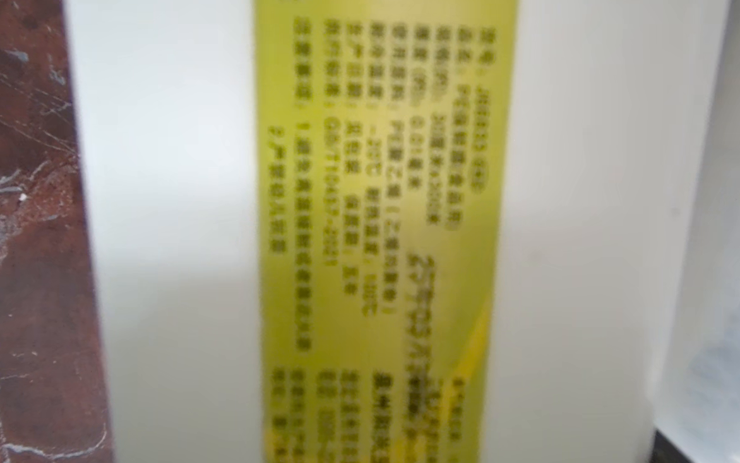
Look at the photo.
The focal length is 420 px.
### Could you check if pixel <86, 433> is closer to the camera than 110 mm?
no

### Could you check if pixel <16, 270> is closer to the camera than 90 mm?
no

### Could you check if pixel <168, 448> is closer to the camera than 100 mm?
yes

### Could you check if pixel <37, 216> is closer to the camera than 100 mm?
no

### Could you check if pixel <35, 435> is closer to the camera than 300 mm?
yes

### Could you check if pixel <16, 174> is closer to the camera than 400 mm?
yes

